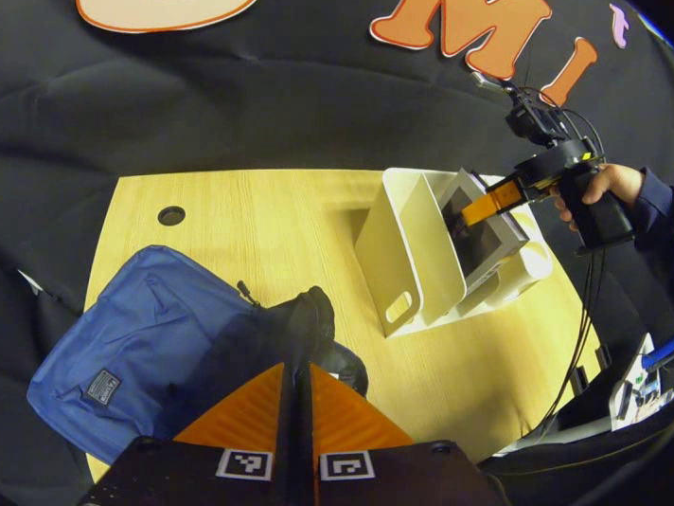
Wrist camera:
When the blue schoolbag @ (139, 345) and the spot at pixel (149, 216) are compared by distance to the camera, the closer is the blue schoolbag @ (139, 345).
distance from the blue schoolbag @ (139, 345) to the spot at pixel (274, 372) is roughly 26.1 centimeters
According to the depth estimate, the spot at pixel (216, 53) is 35.2 centimeters from the camera.
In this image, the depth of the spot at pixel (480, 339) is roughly 56.0 centimeters.
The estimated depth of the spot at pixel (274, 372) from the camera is 12.9 centimeters.
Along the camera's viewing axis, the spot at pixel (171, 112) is 43.9 centimeters out.
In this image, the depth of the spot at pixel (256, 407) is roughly 9.8 centimeters.
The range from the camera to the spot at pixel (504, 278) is 53.9 centimeters.
